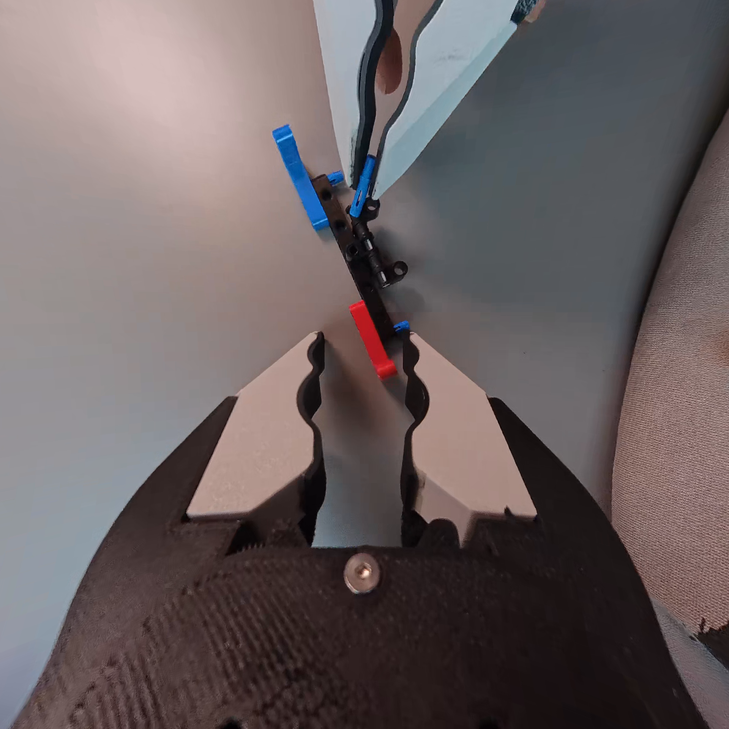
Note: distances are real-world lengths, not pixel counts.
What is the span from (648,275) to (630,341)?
35 mm

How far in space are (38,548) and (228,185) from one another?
20.7cm

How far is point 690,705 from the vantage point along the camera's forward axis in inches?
1.63

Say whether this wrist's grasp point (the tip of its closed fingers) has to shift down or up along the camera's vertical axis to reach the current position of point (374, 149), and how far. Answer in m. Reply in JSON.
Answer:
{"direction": "up", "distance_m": 0.095}

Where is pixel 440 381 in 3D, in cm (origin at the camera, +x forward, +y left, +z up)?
(10.2, -2.5, -0.6)

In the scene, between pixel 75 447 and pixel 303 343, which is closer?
pixel 303 343

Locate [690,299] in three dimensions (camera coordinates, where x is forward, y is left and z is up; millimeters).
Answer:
(136, -145, 29)

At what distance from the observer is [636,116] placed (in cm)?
15.6

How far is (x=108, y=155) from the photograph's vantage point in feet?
0.505

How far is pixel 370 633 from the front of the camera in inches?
1.72

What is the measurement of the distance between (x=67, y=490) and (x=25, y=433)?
35 millimetres

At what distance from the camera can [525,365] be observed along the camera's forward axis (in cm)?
15.7

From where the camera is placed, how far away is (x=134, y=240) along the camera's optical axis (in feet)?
0.507

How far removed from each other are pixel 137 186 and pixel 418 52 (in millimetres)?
145

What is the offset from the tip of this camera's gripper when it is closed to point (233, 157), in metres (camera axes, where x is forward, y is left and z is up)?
(0.002, 0.066, 0.091)

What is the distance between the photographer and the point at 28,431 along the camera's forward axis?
0.154 metres

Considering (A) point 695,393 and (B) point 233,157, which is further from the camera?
(B) point 233,157

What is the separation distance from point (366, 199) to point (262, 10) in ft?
0.385

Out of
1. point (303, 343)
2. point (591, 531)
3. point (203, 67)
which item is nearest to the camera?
point (591, 531)

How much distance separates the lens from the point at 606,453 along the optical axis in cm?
15.7

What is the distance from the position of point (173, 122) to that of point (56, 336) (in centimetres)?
12.3

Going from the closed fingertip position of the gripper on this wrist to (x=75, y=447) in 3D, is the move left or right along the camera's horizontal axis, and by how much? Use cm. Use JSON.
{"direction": "left", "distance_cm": 14.6}

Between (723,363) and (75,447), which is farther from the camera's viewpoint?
(75,447)

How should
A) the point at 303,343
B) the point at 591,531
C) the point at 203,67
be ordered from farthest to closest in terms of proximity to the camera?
1. the point at 203,67
2. the point at 303,343
3. the point at 591,531

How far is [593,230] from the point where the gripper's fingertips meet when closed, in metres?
0.129

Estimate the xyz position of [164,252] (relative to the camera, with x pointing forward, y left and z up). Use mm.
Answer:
(155, 101, 57)

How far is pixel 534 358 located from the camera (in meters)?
0.157
